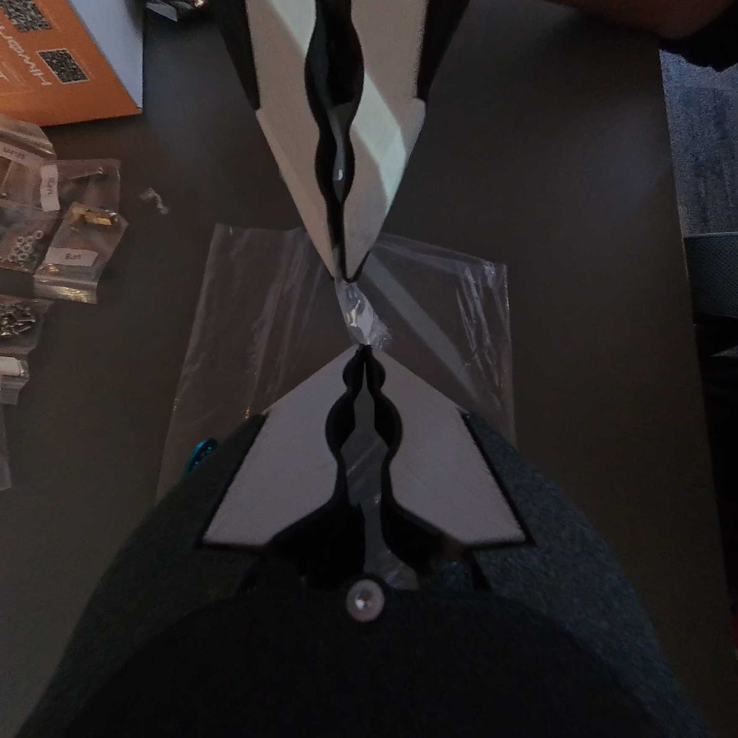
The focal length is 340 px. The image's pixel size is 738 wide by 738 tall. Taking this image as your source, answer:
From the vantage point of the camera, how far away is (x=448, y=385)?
0.587 feet

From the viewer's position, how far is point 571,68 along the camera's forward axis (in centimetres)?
24.4

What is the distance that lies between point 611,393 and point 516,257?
0.092m

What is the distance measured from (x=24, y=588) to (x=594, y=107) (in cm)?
42.2

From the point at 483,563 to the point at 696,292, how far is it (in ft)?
1.158

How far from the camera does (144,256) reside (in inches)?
7.90

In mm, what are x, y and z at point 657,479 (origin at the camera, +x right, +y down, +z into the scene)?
(143, 55, 166)

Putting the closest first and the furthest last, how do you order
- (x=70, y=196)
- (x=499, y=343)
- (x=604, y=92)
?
(x=499, y=343)
(x=70, y=196)
(x=604, y=92)

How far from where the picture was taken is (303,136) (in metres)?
0.125

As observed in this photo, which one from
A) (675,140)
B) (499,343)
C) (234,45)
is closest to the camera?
(234,45)

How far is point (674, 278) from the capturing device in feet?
0.650

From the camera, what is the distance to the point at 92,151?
0.727ft

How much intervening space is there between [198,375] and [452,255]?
15.7 centimetres

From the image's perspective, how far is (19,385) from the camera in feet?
0.583

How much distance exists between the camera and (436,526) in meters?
0.065

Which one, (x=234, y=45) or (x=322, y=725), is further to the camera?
(x=234, y=45)

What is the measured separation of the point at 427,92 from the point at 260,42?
0.194ft

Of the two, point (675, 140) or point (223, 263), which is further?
point (675, 140)

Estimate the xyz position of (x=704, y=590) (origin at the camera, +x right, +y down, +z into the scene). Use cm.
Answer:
(15.5, 10.2, 15.1)

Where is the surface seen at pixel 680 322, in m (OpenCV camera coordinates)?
(0.175, -0.026, 0.190)

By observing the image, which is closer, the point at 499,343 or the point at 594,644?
the point at 594,644

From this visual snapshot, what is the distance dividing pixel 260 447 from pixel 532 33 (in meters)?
0.345

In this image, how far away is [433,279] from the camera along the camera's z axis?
0.197 meters
